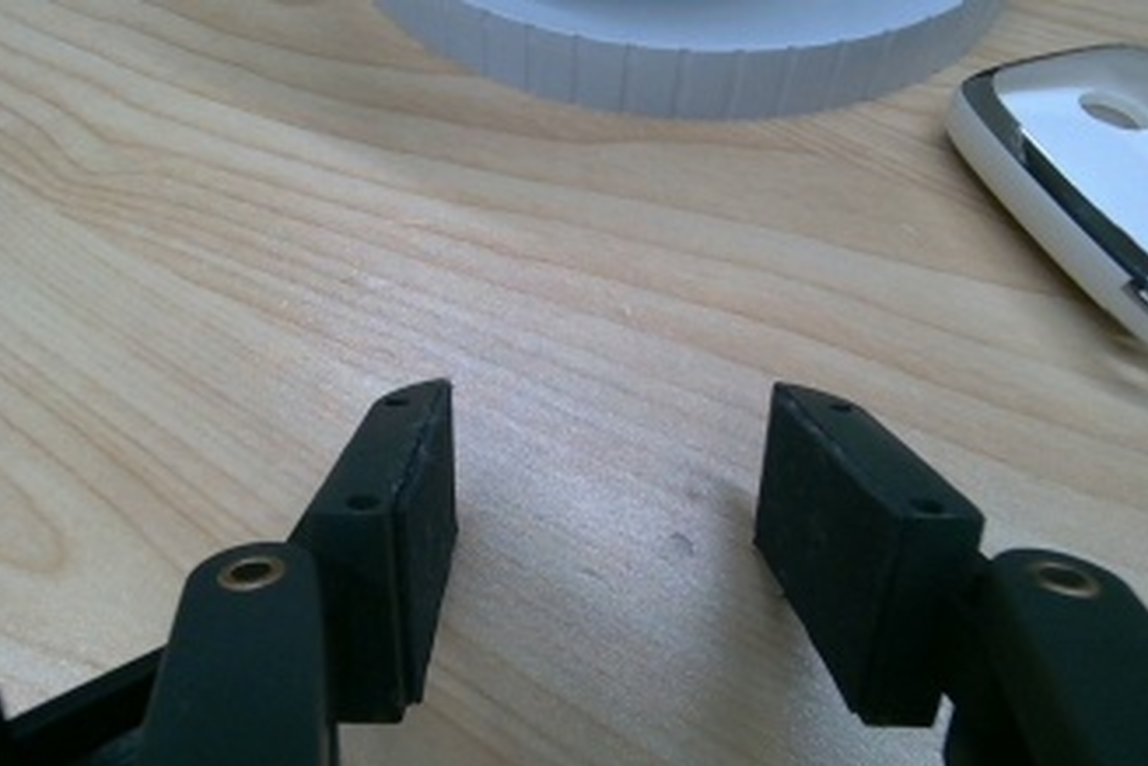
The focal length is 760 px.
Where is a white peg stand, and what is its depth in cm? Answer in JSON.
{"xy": [691, 61], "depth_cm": 14.2}
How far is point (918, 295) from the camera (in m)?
0.131
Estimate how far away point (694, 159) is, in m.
0.147
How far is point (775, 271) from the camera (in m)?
0.133
